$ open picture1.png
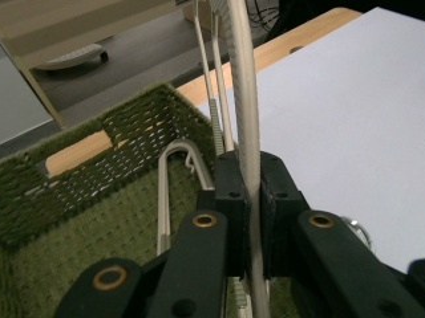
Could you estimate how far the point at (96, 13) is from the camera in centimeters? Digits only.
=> 129.4
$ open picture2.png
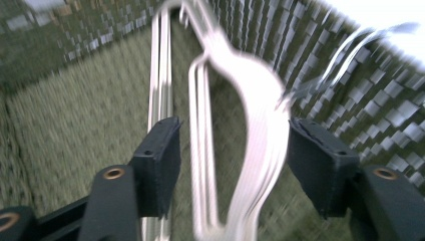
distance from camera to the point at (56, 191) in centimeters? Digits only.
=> 20.7
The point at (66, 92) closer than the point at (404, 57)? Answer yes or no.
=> no
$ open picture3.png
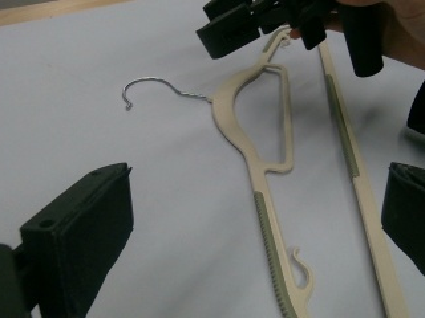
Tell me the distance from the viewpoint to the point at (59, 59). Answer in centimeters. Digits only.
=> 29.2
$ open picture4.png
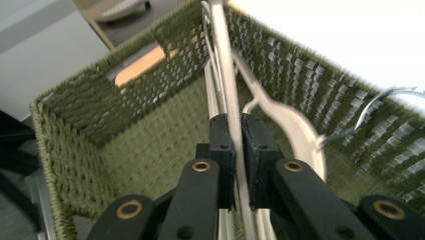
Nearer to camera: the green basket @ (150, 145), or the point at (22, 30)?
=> green basket @ (150, 145)
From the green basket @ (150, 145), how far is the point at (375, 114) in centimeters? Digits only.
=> 27.6
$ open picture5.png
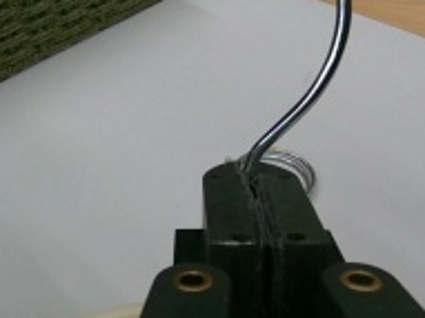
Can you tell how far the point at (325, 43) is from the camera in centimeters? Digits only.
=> 37.1
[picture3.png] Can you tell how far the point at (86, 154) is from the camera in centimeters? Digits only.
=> 21.2
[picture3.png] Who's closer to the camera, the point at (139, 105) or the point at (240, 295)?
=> point at (240, 295)
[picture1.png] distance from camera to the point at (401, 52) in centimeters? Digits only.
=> 55.7
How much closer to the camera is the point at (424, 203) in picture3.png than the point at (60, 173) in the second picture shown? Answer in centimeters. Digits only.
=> 14.1
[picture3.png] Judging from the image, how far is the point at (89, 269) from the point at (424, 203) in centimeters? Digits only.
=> 8.8
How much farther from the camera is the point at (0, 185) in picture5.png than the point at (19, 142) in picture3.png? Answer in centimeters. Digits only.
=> 7.4
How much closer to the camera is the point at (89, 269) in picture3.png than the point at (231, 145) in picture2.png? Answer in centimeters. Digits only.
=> 15.0
